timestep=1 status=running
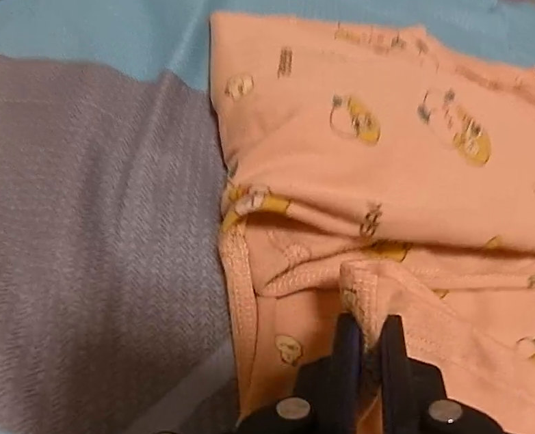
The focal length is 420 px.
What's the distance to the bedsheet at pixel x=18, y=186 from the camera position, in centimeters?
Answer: 15.4 cm
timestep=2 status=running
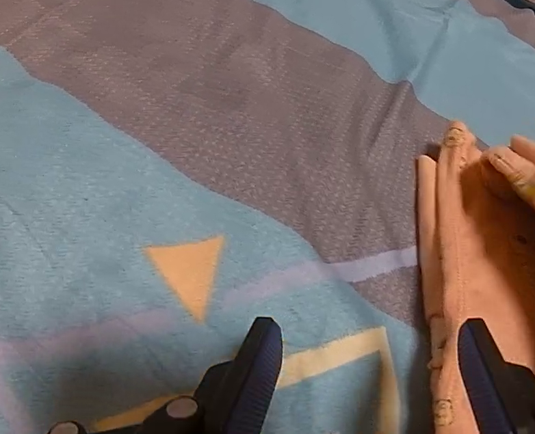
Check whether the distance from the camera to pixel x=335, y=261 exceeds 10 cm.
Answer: yes
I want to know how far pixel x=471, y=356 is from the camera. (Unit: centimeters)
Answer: 9.4 cm
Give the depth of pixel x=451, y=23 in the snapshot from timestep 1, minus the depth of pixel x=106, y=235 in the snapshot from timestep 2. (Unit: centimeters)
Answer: 11.7 cm
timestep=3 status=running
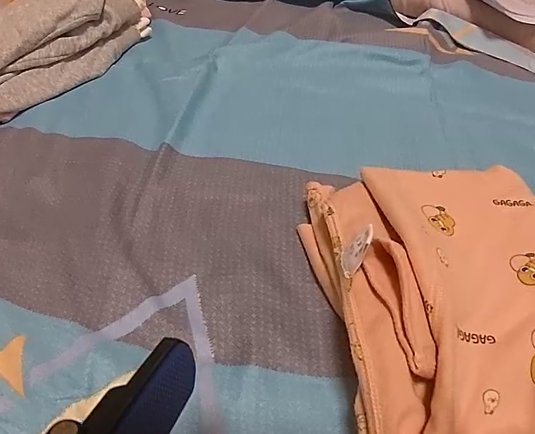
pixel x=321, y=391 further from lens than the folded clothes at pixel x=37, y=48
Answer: no
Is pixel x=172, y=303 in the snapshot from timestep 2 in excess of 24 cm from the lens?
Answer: no
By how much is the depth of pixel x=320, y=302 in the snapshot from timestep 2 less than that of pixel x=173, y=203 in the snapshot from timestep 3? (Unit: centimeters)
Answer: 12.7 cm
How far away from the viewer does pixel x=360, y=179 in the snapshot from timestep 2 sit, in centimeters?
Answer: 22.2 cm
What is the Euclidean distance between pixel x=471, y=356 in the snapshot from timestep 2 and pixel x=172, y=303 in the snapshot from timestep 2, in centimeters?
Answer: 11.2 cm
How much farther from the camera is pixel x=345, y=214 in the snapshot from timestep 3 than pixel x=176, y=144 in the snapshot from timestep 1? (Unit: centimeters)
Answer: 6.9 cm
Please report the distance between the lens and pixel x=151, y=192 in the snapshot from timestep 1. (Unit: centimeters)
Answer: 16.4 cm
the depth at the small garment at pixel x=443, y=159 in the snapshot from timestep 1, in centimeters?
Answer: 18.6 cm
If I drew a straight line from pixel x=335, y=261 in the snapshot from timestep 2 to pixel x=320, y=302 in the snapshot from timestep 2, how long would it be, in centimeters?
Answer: 2.6 cm
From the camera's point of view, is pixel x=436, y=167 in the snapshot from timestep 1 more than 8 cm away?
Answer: yes
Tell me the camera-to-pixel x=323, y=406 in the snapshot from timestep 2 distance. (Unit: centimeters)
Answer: 14.9 cm
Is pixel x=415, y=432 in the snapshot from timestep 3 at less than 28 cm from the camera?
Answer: yes
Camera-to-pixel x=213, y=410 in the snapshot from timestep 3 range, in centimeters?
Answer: 19.6 cm
